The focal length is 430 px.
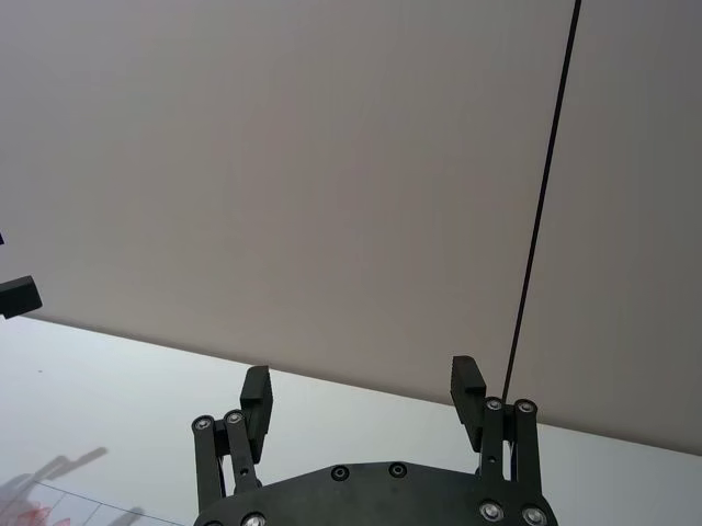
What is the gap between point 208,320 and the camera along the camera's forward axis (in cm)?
51.3

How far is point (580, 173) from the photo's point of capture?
1.097ft

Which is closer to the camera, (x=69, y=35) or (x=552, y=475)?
(x=552, y=475)

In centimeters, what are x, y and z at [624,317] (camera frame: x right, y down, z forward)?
(23.6, 4.6, 36.3)

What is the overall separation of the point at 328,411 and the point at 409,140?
275 millimetres

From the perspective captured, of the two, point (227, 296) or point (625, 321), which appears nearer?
point (625, 321)

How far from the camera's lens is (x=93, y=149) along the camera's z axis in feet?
1.553

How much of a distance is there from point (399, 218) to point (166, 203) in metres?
0.259

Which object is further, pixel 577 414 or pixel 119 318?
pixel 119 318

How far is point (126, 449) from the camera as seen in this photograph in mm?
394

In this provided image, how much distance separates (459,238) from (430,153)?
0.258ft

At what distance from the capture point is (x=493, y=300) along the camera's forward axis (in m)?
0.396

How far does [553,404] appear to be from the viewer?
1.363 ft

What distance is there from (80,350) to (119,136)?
259 mm

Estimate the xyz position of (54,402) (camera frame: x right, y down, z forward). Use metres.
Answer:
(-0.302, 0.144, 0.442)

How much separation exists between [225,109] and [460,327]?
306mm

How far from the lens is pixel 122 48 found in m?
0.418

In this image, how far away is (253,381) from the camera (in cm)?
15.5

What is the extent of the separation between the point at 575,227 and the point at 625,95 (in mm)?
102

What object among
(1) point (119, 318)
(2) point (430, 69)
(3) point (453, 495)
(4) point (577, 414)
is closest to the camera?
(3) point (453, 495)

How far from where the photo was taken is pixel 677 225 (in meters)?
0.326

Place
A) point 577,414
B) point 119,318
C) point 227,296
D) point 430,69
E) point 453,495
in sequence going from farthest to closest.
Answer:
point 119,318
point 227,296
point 577,414
point 430,69
point 453,495

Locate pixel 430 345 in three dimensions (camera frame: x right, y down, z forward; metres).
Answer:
(0.084, 0.083, 0.434)
